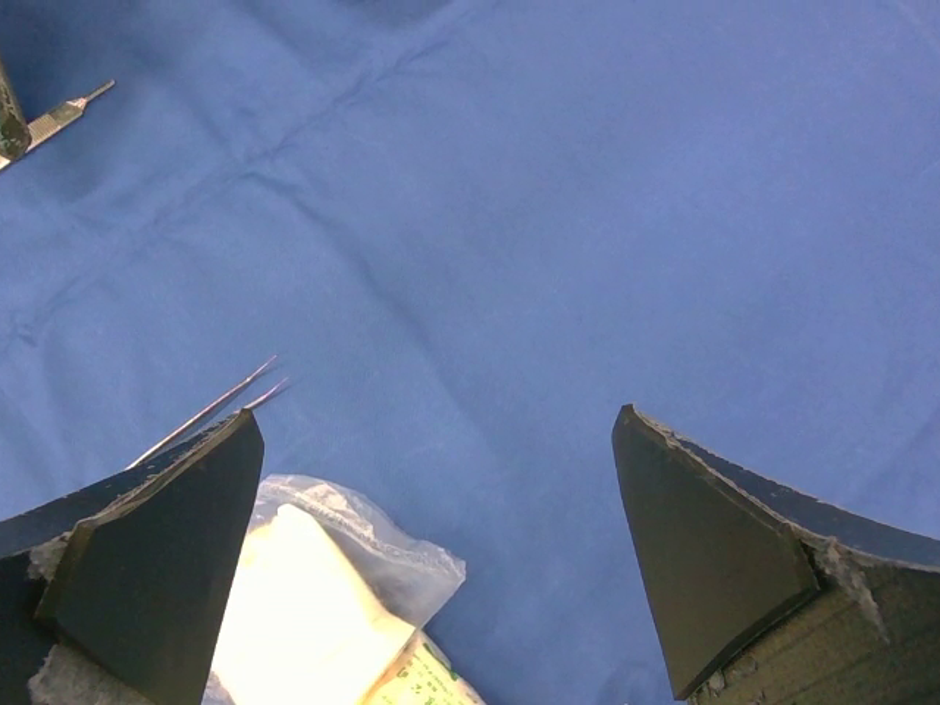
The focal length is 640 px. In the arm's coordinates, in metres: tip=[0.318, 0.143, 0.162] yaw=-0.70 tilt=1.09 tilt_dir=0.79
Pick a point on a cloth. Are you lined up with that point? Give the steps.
Cloth: at (547, 212)
Spot straight below the gripper: (390, 454)
Offset right in the image ≈ 0.079 m
Offset up in the image ≈ 0.123 m
Image right, in the arm's axes = (cos(yaw), sin(yaw)) = (cos(-0.70), sin(-0.70)) = (0.765, -0.644)
Image up, in the arm's axes = (-sin(yaw), cos(yaw)) = (0.644, 0.765)
Move = offset right * image right + offset up * image up = 0.079 * (0.765, -0.644) + 0.123 * (0.644, 0.765) = (0.140, 0.043) m
Goal = tip + move = (0.318, 0.143) + (0.140, 0.043) = (0.458, 0.186) m
Distance to move = sqrt(0.140^2 + 0.043^2) = 0.146 m
Lined up (within 0.02 m)? 0.146 >= 0.02, so no
